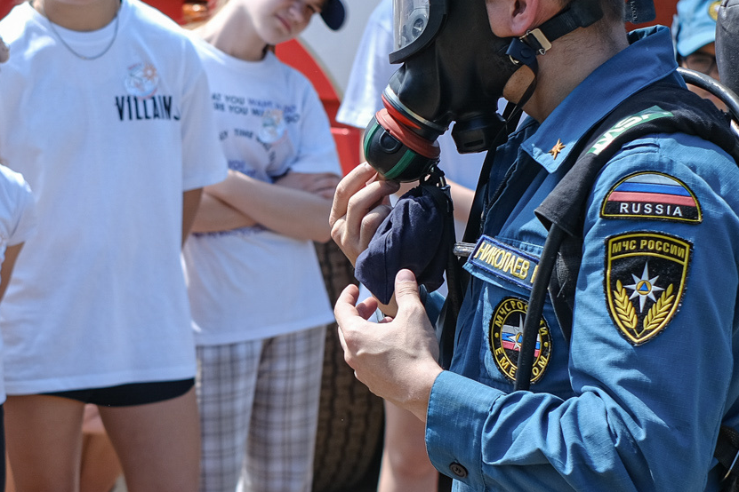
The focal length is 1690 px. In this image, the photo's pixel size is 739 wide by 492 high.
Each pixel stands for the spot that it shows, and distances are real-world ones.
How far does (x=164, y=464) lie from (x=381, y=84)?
1.04m

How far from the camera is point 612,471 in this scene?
1.73m

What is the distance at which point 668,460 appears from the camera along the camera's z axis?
5.70 feet

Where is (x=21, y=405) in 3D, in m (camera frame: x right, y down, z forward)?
(-0.71, 0.33, 3.40)

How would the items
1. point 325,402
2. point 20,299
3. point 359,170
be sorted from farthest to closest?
point 325,402, point 20,299, point 359,170

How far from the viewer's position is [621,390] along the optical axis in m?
1.75

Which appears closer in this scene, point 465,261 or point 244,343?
point 465,261

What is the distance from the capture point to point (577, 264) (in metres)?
1.85

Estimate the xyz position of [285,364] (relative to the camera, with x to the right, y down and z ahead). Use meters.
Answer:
(-0.19, 0.27, 3.89)

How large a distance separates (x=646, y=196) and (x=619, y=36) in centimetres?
26

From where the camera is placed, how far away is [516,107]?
2046 millimetres

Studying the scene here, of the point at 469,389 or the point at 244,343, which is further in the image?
the point at 244,343

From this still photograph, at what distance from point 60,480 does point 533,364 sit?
1.79m

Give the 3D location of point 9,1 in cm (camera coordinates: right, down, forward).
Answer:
(-96, -66, 445)

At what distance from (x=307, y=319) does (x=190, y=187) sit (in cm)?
48

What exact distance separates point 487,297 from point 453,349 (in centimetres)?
11

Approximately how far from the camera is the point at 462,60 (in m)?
1.99

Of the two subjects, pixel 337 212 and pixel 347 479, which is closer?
pixel 337 212

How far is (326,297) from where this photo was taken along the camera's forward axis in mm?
4061

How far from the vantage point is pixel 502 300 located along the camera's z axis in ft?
6.42

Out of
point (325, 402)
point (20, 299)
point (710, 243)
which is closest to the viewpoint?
point (710, 243)

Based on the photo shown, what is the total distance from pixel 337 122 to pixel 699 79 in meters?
2.24

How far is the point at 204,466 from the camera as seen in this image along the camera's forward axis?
3814 mm
